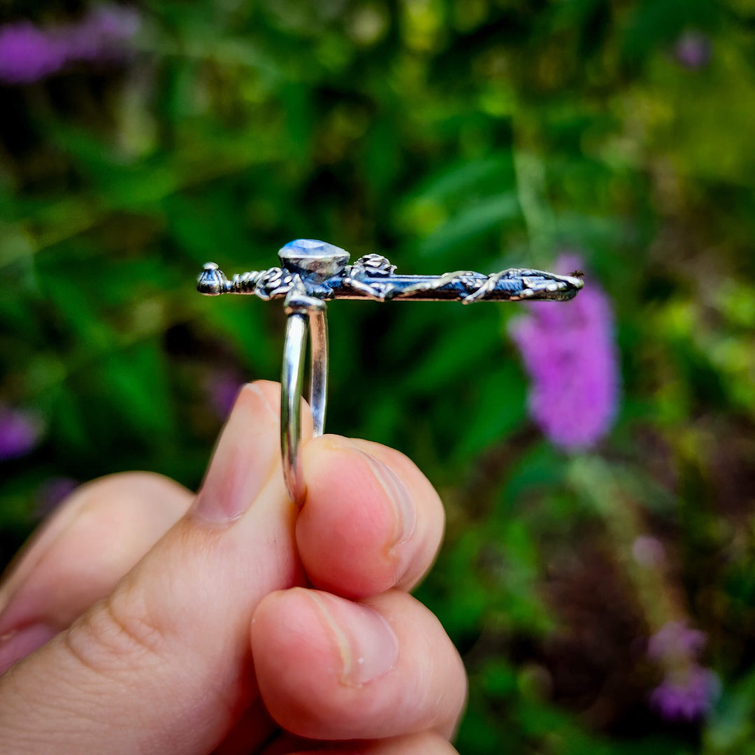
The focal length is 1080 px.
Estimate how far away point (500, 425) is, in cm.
16.6
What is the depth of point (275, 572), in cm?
11.9
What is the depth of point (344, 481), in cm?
11.5
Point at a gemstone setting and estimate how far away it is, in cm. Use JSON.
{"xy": [313, 258], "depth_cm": 11.7}
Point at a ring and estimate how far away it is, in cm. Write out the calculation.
Pixel: (353, 281)
Edges: (202, 293), (577, 272)
Size in the image = sqrt((577 - 202)**2 + (293 - 272)**2) = 376 px
Physical size ~ 4.1 cm
Depth = focal length * physical size / size in the image = 1080 * 4.1 / 376 = 11.8 cm
